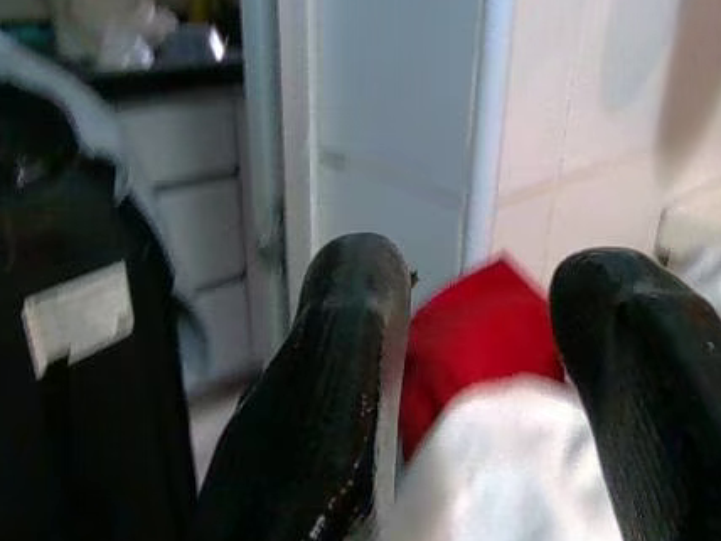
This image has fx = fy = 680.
The range from the camera to the spot at pixel <157, 398> is 0.51 m.
From the viewpoint of this photo, the spot at pixel <346, 139> is 0.40 m away.
The spot at pixel <174, 472> lies at roughly 0.55 m from the camera.
